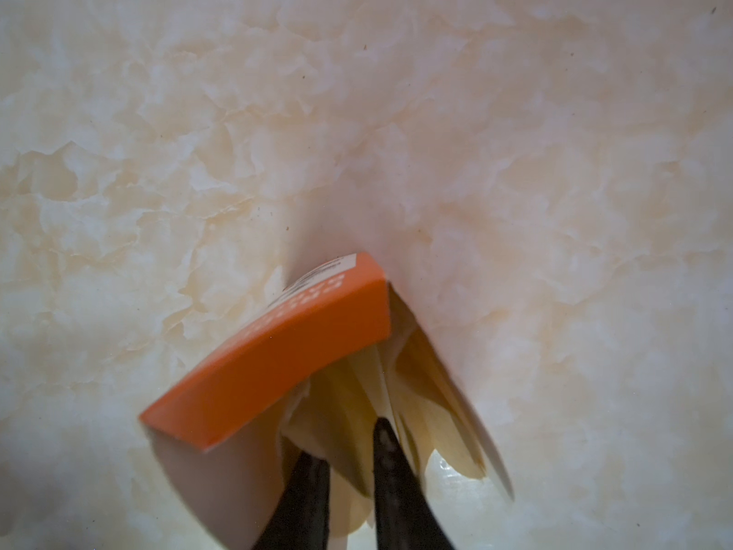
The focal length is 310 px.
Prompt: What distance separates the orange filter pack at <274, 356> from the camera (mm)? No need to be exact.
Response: about 59mm

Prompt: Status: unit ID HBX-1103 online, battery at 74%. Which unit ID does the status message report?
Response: The unit ID reported is HBX-1103.

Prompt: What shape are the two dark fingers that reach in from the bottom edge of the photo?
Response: Narrow, tapering prongs

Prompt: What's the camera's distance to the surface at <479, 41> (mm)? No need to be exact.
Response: about 151mm

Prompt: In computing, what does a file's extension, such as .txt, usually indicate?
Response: It usually indicates the type or format of the file.

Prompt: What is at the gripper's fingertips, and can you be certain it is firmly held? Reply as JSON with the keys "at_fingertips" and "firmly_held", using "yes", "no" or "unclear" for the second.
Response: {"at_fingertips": "brown papery material of an open orange pack", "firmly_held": "unclear"}

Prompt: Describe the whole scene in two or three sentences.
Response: An open pack with a bright orange band and brown papery material inside sits on a pale cream, marble-patterned surface. Two dark gripper fingers reach in from the bottom edge, over the open side of the pack. The rest of the surface is bare apart from a few tiny dark specks.

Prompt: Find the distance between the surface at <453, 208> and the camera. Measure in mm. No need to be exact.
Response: about 163mm

